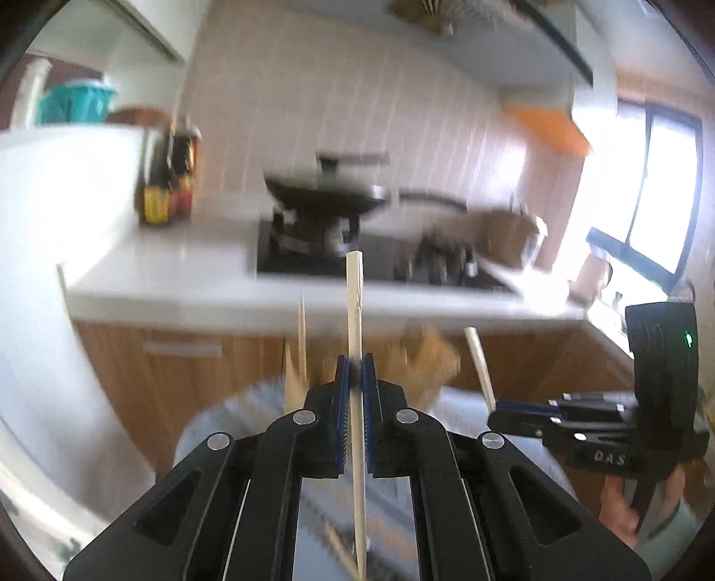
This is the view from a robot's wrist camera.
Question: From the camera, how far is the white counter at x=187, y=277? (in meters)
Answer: roughly 0.380 m

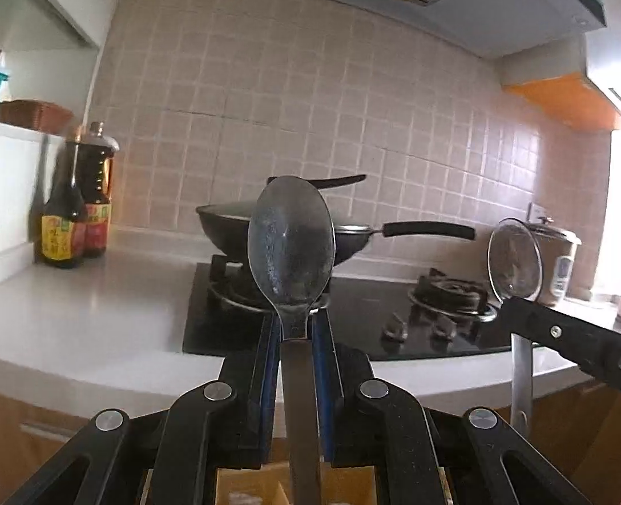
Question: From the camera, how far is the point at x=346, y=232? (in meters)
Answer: roughly 0.521 m

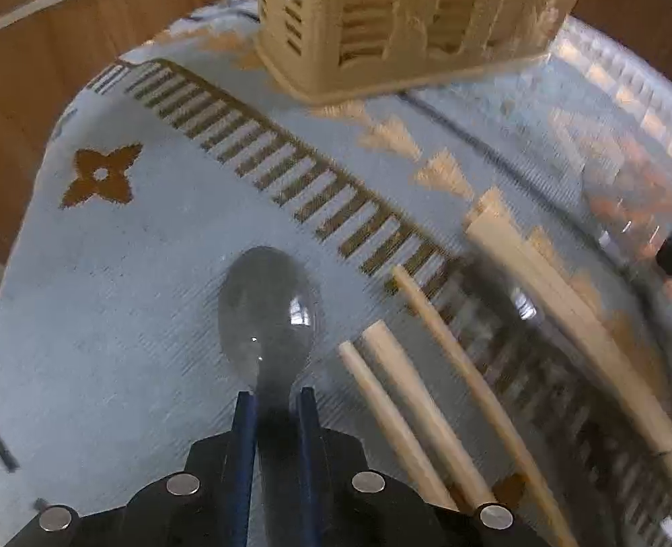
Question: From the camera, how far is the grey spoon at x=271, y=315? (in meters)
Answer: roughly 0.135 m

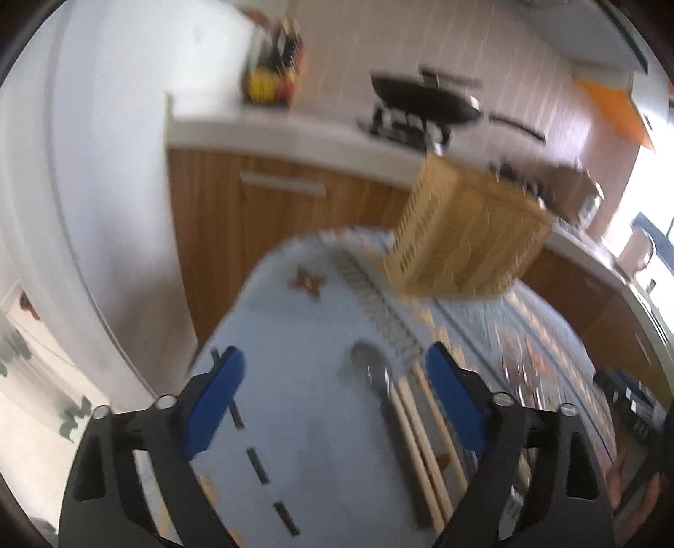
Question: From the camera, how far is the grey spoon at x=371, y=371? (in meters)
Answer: roughly 0.199 m

